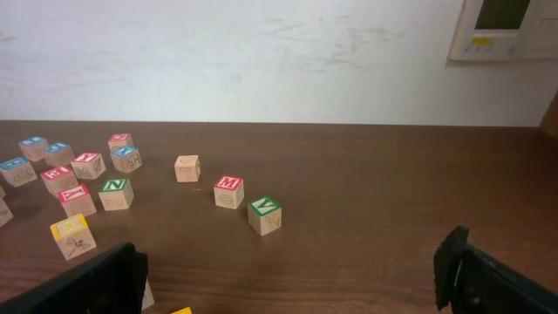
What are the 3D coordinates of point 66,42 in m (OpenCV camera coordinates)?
(-0.411, -0.224, 0.549)

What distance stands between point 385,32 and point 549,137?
1.322ft

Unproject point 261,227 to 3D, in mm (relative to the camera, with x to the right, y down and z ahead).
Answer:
(-17, 81, 326)

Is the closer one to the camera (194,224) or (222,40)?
(194,224)

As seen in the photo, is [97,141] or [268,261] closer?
[268,261]

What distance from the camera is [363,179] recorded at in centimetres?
43.6

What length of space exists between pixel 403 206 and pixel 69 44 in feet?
2.19

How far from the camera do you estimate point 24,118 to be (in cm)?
62.8

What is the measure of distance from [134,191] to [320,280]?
289 millimetres

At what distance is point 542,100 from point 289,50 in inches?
21.08

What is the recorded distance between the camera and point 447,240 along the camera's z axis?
0.09m

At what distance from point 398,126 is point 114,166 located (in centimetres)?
55.7

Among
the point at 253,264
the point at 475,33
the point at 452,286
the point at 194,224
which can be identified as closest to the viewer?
the point at 452,286

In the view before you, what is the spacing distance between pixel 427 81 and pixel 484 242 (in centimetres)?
35.6

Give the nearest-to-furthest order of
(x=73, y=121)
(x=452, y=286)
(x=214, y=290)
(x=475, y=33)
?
(x=452, y=286), (x=214, y=290), (x=475, y=33), (x=73, y=121)

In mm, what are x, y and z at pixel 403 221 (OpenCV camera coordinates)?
(160, 82, 355)

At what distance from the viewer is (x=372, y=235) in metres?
0.34

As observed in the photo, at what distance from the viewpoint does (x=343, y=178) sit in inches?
17.24

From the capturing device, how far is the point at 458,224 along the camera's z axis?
35.2 cm

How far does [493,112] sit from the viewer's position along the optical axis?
1.960 ft

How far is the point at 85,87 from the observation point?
0.59 meters

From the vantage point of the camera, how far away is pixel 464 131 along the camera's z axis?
59.4 cm

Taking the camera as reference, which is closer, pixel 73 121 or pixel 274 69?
pixel 274 69
